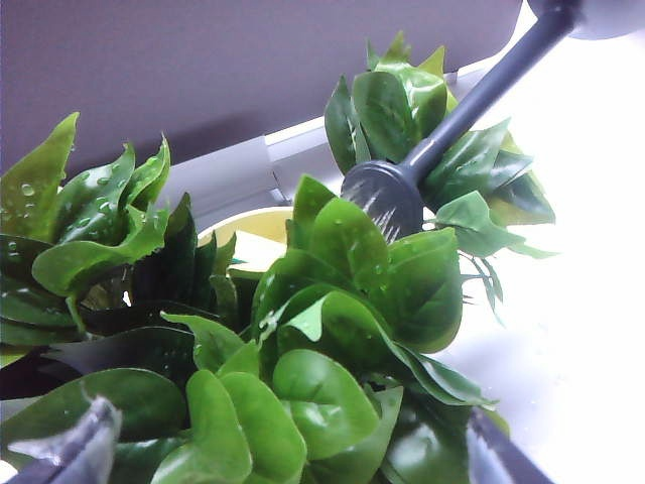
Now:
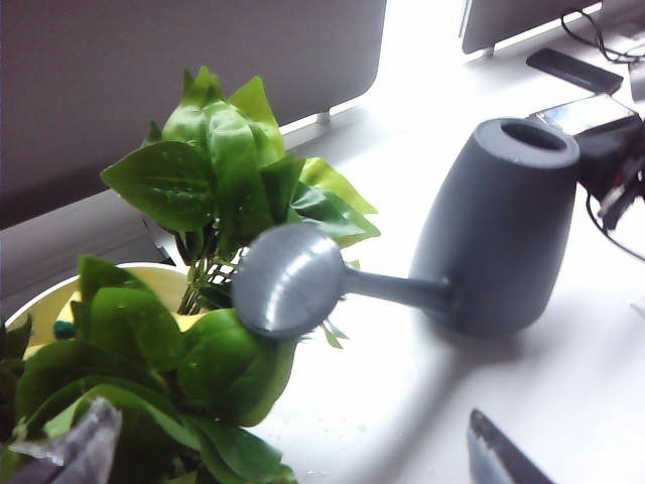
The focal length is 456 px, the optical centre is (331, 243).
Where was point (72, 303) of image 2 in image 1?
[286, 221]
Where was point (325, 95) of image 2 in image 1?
[455, 54]
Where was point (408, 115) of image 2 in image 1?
[542, 78]
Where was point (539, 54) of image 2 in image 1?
out of view
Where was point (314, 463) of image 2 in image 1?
hidden
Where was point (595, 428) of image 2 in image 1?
out of view
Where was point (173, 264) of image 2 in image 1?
hidden
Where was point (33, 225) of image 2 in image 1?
[179, 171]
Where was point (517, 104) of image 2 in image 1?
out of view
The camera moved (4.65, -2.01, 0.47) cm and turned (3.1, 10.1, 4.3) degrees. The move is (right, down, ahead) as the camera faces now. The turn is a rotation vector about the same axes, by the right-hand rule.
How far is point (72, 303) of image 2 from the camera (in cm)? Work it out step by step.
Same point in image 1: (286, 221)
Lens distortion: small
With the camera's turn undone = (286, 221) rotated by (-3.1, -10.1, -4.3) degrees = (202, 252)
Parallax in x = 202 - 72 = 130 px
Pixels from centre = 202 - 331 = -129 px
Depth = (focal length × move right - pixels from centre × move ahead) / parallax = (456 × 4.65 - (-129) × 0.47) / 130 = (2120.4 - (-60.63)) / 130 = 2181.03 / 130 = 16.8 cm
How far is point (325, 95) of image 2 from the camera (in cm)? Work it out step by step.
Same point in image 1: (455, 54)
Lens distortion: small
With the camera's turn undone = (455, 54) rotated by (-3.1, -10.1, -4.3) degrees = (357, 82)
Parallax in x = 357 - 325 = 32 px
Pixels from centre = 357 - 331 = 26 px
Depth = (focal length × move right - pixels from centre × move ahead) / parallax = (456 × 4.65 - 26 × 0.47) / 32 = (2120.4 - 12.22) / 32 = 2108.18 / 32 = 65.9 cm
